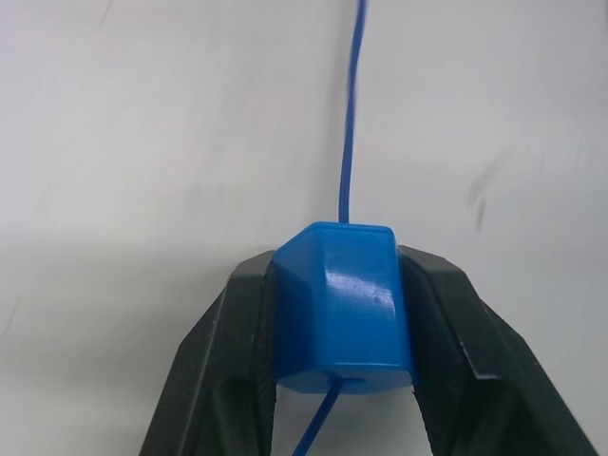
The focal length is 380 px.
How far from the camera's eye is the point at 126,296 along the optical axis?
9.8cm

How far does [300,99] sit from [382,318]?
0.073 meters

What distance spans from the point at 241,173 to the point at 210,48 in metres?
0.045

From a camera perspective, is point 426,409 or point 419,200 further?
point 419,200

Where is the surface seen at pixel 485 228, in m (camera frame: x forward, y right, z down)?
(0.106, 0.052, 0.000)

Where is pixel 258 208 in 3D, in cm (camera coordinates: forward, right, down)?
(10.6, -1.3, -0.5)

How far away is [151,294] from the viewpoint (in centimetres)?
9.8

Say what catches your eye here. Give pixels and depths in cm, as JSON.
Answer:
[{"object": "blue block", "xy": [340, 305], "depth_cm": 7.3}]

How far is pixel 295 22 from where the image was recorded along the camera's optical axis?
12.2 centimetres

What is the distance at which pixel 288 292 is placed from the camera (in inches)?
3.22

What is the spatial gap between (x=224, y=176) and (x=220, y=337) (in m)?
0.056

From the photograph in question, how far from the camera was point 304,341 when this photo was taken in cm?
7.4

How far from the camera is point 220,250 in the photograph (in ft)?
0.336

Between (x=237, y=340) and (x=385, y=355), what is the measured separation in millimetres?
28

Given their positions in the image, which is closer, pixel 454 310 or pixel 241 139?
pixel 454 310

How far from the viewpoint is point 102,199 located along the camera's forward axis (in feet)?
0.347

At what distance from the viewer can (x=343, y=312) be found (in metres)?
0.073
